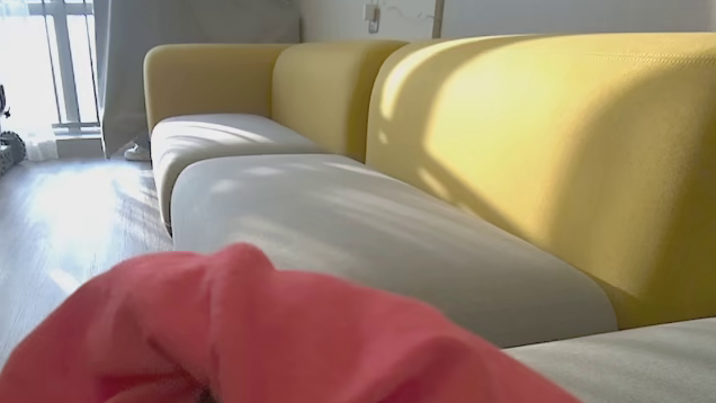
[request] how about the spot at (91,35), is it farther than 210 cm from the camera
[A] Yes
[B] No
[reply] [A]
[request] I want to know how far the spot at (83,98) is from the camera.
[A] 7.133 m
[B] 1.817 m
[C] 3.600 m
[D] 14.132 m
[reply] [C]
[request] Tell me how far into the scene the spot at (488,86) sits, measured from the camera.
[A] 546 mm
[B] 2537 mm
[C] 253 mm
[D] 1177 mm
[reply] [D]
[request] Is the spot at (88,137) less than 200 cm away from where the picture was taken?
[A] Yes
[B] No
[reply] [B]
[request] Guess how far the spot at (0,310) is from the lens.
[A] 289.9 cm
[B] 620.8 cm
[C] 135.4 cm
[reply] [C]
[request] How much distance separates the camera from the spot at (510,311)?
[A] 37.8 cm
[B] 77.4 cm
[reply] [B]
